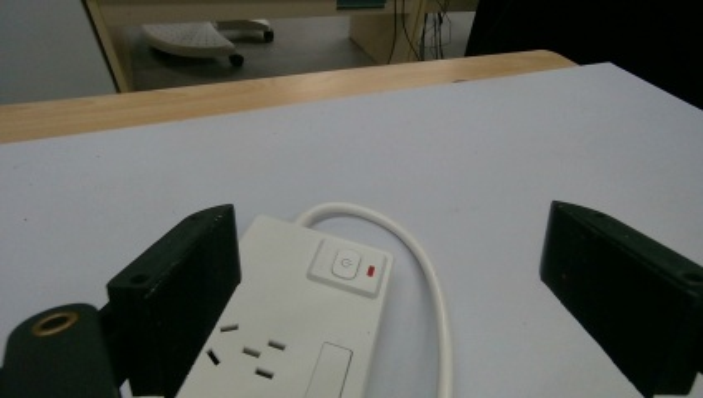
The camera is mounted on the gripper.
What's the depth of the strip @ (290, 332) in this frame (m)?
0.166 metres
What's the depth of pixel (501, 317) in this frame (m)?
0.212 metres
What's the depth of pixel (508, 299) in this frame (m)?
0.221 metres
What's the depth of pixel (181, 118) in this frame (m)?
0.342 metres
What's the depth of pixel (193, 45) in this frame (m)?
1.508 metres
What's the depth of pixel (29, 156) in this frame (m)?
0.258 metres
